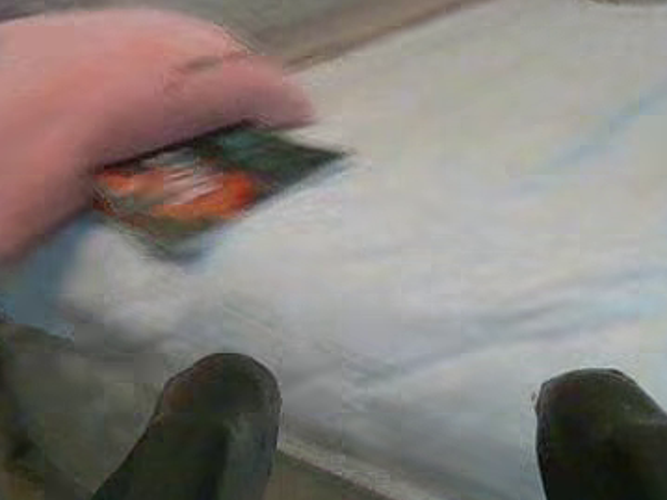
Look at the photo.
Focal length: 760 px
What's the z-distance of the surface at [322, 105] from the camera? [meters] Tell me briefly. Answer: In camera coordinates, the surface at [322, 105] has a depth of 0.916 m.
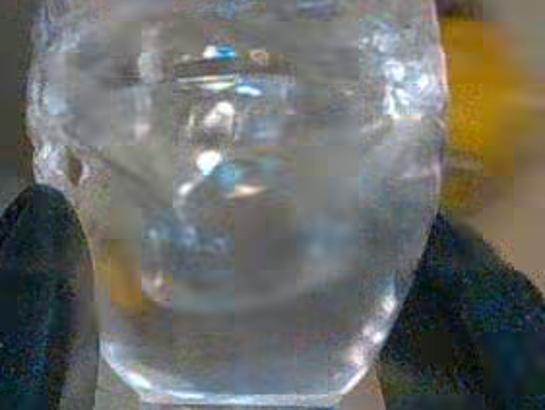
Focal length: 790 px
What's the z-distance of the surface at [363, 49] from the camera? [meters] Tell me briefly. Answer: In camera coordinates, the surface at [363, 49] has a depth of 0.090 m.
